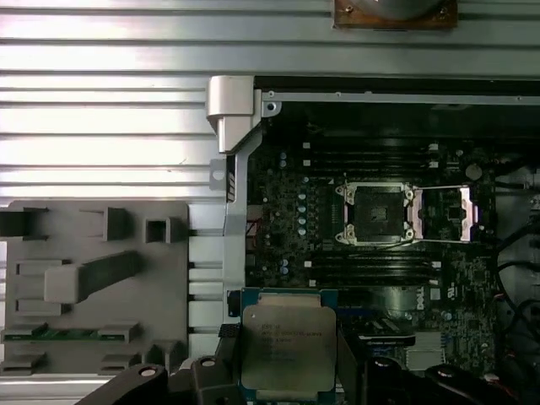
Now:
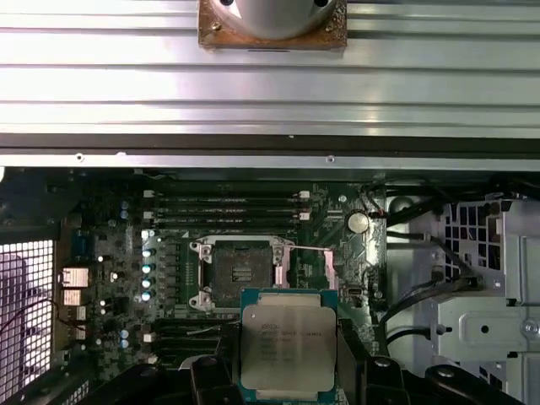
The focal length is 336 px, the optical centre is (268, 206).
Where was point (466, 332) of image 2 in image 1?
out of view
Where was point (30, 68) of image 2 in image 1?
[190, 44]
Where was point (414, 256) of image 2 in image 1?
[515, 202]
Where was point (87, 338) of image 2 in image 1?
[255, 265]
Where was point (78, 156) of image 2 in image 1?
[337, 94]
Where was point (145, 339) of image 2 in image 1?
[306, 265]
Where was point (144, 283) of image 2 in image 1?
[300, 220]
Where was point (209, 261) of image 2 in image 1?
[352, 203]
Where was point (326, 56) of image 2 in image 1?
[439, 35]
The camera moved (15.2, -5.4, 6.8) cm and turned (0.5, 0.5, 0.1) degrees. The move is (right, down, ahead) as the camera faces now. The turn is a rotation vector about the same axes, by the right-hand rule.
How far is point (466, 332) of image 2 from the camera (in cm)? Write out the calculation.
Same point in image 1: out of view, so can't triangulate
Depth by eye ≈ 24.8 cm
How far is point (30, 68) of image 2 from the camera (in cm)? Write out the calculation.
Same point in image 1: (190, 44)
Lens distortion: small
Corrected for the turn = (190, 44) rotated by (-0.5, -0.5, -0.1) degrees = (187, 47)
Disparity in x = 187 − 30 = 157 px
Pixels from centre = 187 − 268 = -81 px
Depth = (focal length × move right − pixels from centre × move ahead) ÷ disparity = (336 × 15.2 − (-81) × 6.8) ÷ 157 = (5107.2 − (-550.8)) ÷ 157 = 5658 ÷ 157 = 36.0 cm
